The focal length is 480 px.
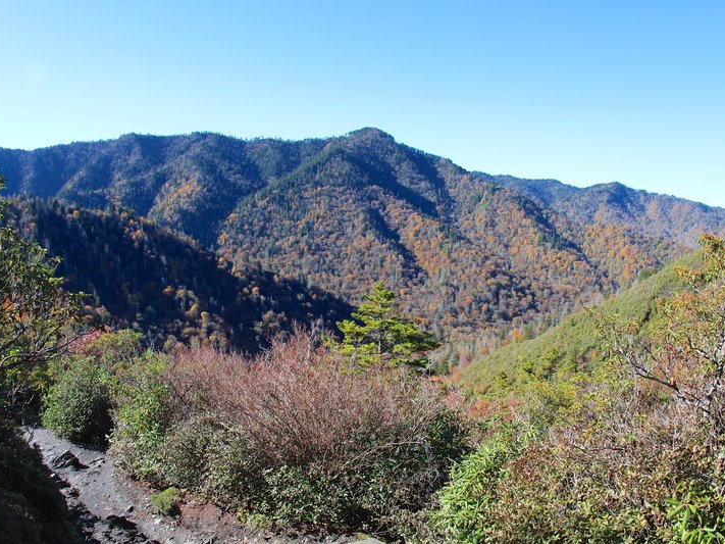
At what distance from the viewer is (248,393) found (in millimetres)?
9335

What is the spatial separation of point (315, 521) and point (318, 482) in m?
0.61

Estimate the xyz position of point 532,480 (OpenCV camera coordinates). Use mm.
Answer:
(1904, 2325, 5238)

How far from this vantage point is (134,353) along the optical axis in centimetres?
2387

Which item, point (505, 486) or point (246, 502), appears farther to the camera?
point (246, 502)

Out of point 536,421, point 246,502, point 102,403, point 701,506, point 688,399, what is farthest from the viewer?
point 102,403

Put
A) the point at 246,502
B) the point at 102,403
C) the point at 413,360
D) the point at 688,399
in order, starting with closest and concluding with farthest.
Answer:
the point at 688,399 → the point at 246,502 → the point at 102,403 → the point at 413,360

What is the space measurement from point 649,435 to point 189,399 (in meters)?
11.2

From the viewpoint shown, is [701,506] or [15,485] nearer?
[701,506]

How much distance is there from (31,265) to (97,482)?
24.8ft

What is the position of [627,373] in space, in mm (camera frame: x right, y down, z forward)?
(3340, 1273, 5863)

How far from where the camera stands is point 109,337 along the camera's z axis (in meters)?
22.8

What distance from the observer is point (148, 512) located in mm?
10207

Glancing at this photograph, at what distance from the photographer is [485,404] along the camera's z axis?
19.0 meters

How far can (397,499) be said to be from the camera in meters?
8.05

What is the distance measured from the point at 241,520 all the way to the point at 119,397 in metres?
7.86

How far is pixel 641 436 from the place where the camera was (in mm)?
4774

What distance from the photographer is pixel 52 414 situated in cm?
1617

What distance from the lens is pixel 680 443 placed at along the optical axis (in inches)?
179

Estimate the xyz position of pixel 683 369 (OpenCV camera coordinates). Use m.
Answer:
(3.64, 1.11, 5.26)

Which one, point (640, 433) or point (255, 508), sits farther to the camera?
point (255, 508)

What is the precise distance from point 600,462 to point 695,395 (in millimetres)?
1356

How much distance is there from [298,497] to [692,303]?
6.87 m
